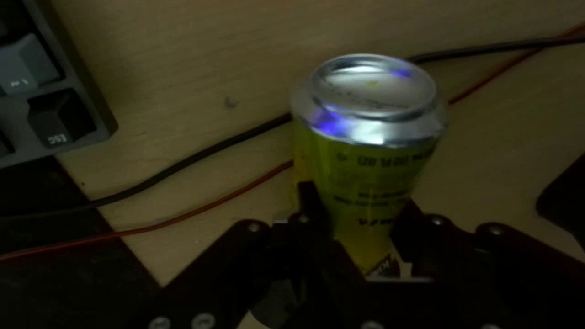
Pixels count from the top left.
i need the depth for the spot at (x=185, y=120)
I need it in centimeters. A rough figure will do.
18
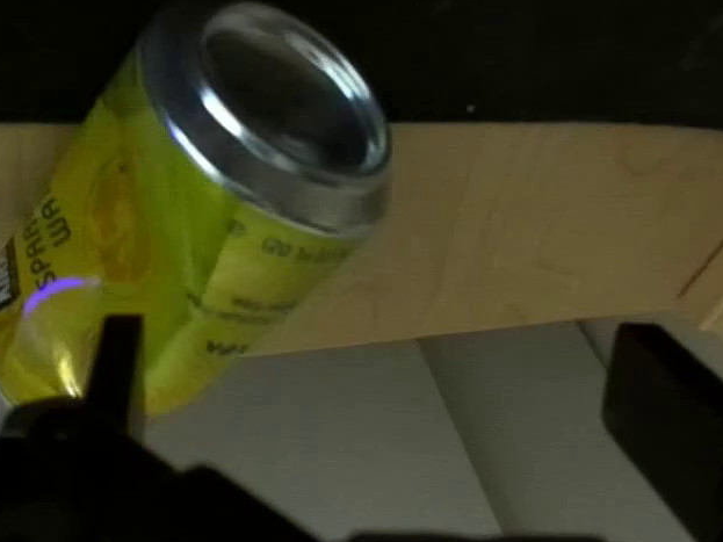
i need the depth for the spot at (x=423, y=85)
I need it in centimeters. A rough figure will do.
24
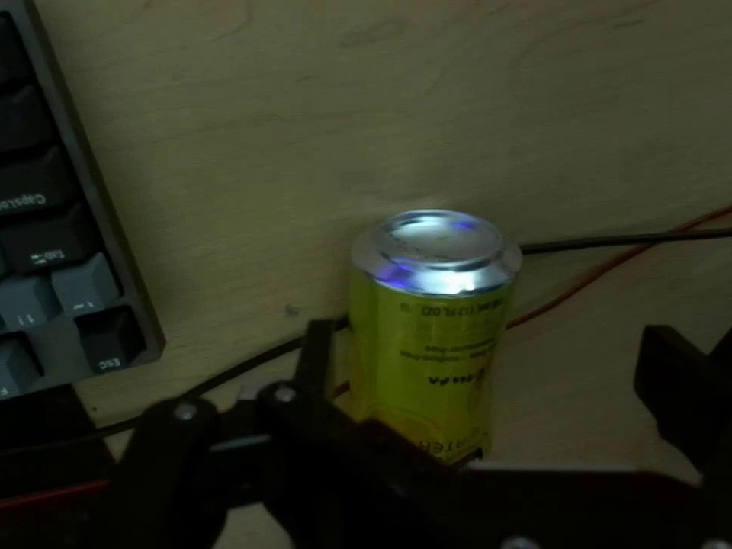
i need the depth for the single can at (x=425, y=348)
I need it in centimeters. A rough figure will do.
21
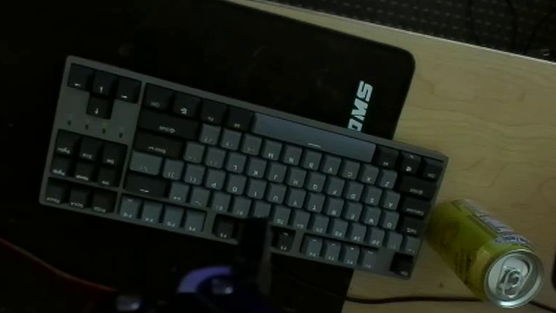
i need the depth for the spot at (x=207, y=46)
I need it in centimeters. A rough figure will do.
49
